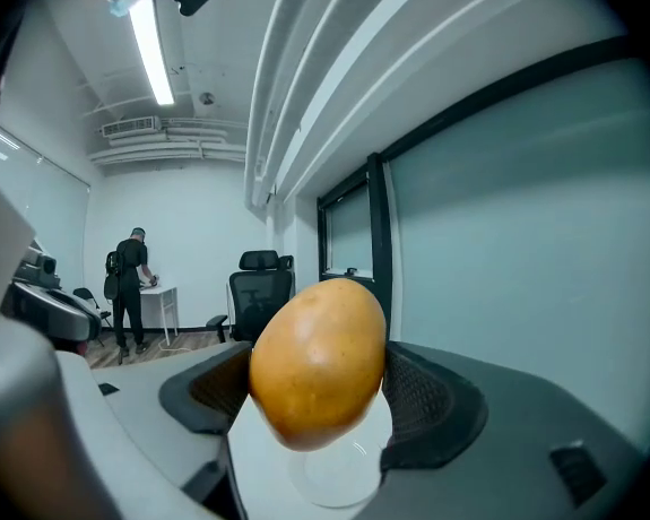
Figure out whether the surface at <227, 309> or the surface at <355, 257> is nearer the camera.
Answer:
surface at <355, 257>
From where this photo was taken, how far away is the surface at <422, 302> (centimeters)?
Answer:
93
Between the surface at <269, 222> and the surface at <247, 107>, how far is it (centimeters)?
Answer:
183
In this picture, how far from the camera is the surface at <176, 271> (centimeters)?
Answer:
216
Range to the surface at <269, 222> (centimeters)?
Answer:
245
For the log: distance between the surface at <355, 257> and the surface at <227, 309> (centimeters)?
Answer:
230
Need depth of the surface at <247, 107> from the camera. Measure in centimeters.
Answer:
190
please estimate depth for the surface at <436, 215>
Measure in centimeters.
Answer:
82
